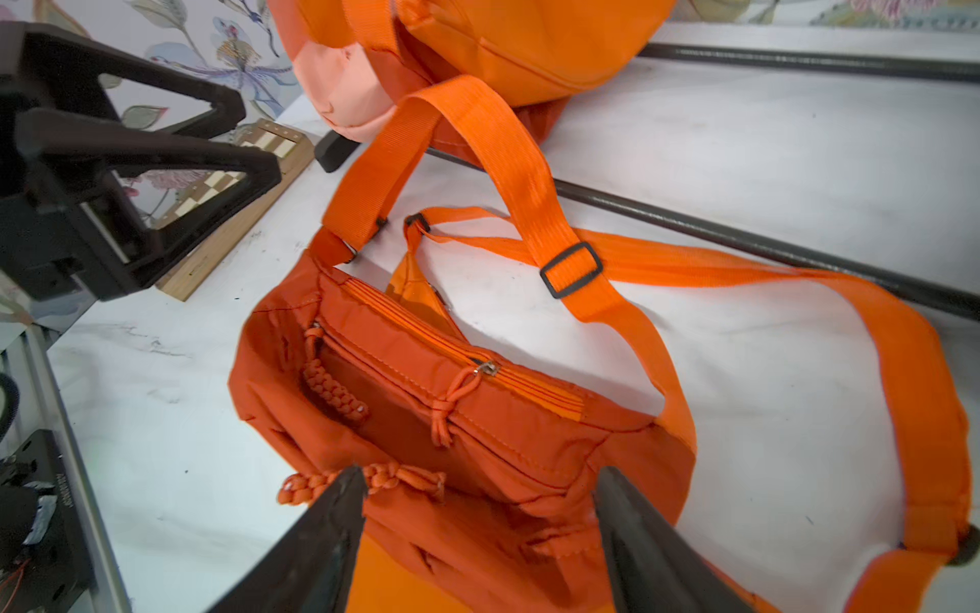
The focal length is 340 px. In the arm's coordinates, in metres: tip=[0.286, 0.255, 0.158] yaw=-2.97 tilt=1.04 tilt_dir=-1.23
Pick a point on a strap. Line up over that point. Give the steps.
Strap: pixel (620, 250)
Where the gripper would land: (535, 506)
Gap right in the image ≈ 0.077 m
Gap up in the image ≈ 0.163 m
Image right, in the arm's axes = (cos(yaw), sin(yaw)) = (cos(-2.97), sin(-2.97)) = (-0.985, -0.171)
Image up, in the arm's axes = (-sin(yaw), cos(yaw)) = (0.171, -0.985)
Move = gap right * image right + gap up * image up = 0.077 * (-0.985, -0.171) + 0.163 * (0.171, -0.985) = (-0.048, -0.174) m
New position = tip + move = (0.286, 0.255) + (-0.048, -0.174) = (0.238, 0.081) m
Length of the move = sqrt((-0.048)^2 + (-0.174)^2) = 0.180 m
Lined up already (within 0.02 m)? 0.180 >= 0.02, so no
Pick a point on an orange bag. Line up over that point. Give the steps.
Orange bag: pixel (481, 443)
Where the gripper would land: (535, 506)
Gap right in the image ≈ -0.029 m
Gap up in the image ≈ 0.030 m
Image right, in the arm's axes = (cos(yaw), sin(yaw)) = (cos(-2.97), sin(-2.97)) = (-0.985, -0.171)
Image up, in the arm's axes = (-sin(yaw), cos(yaw)) = (0.171, -0.985)
Move = gap right * image right + gap up * image up = -0.029 * (-0.985, -0.171) + 0.030 * (0.171, -0.985) = (0.034, -0.025) m
New position = tip + move = (0.286, 0.255) + (0.034, -0.025) = (0.320, 0.230) m
Length of the move = sqrt(0.034^2 + (-0.025)^2) = 0.042 m
Lined up already (within 0.02 m)? 0.042 >= 0.02, so no
